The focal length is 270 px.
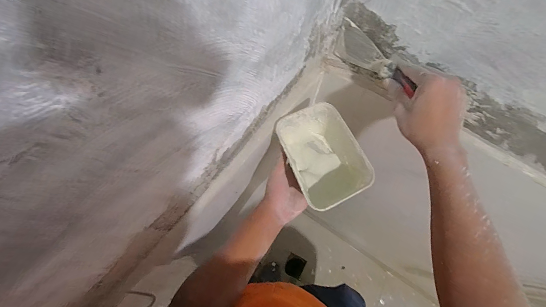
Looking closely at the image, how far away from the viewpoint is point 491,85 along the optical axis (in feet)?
1.249

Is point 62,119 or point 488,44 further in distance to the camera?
point 488,44

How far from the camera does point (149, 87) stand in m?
0.185

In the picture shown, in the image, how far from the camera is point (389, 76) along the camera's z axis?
415 mm

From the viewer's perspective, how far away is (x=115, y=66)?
0.154m

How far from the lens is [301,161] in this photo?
507mm

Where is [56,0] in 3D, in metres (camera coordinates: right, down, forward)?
(-0.090, -0.064, 0.111)

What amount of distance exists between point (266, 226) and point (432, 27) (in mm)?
397

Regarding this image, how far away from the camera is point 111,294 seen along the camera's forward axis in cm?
34.3

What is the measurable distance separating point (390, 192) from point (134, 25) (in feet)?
4.921

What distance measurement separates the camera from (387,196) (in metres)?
1.440

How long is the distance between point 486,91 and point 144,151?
18.29 inches

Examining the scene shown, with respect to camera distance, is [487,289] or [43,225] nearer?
[43,225]

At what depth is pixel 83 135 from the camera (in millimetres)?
163

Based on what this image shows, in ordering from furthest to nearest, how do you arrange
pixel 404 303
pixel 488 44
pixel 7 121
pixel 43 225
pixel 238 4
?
pixel 404 303
pixel 488 44
pixel 238 4
pixel 43 225
pixel 7 121

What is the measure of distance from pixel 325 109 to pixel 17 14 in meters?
0.434

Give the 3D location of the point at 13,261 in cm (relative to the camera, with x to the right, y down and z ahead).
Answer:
(-17.3, 7.2, 17.6)

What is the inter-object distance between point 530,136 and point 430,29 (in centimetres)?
22.9

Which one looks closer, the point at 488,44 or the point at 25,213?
the point at 25,213

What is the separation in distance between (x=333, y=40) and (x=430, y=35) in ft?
0.491

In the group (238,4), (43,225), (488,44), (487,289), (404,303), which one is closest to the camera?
(43,225)

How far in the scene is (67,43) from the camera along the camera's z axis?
12.5 cm

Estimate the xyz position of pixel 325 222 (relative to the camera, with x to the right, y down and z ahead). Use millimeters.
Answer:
(282, 373, 1423)
